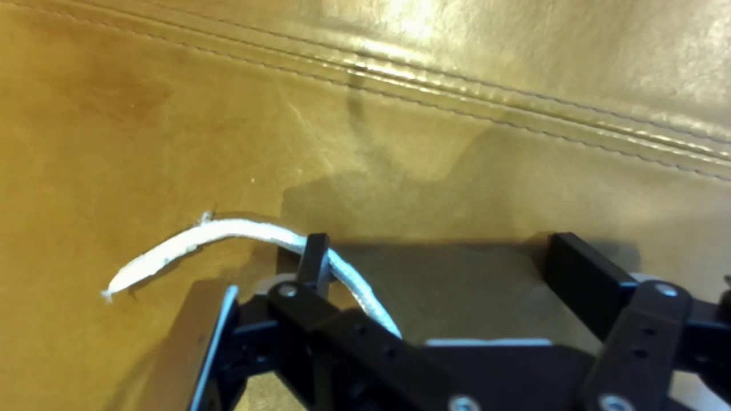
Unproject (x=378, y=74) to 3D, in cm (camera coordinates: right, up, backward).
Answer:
(0.5, 5.0, -15.9)

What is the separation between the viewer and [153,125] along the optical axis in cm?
16.7

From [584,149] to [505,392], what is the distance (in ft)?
0.365

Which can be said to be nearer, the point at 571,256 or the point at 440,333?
the point at 571,256

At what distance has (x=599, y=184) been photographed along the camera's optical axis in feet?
0.522

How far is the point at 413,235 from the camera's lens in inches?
6.54

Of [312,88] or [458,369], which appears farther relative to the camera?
[312,88]

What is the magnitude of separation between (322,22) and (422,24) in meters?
0.038

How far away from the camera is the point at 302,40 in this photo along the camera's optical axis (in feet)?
0.523

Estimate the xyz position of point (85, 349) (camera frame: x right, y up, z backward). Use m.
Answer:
(-0.120, -0.062, -0.181)

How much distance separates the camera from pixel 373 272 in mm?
169

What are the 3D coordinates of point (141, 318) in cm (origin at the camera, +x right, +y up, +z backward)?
(-9.4, -4.8, -17.7)

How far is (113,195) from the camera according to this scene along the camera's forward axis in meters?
0.172

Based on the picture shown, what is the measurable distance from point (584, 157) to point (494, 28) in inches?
2.32

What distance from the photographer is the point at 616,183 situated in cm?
15.9

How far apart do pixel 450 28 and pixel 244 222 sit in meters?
0.108

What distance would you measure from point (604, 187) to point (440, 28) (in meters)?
0.086

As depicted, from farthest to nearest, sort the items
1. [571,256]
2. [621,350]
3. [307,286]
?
[571,256] > [307,286] > [621,350]

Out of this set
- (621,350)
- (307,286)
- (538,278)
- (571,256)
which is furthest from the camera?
(538,278)

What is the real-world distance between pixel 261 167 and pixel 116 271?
0.077m

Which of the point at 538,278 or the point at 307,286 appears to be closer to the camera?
the point at 307,286

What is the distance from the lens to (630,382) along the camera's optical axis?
0.242 ft

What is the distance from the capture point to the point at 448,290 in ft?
0.551
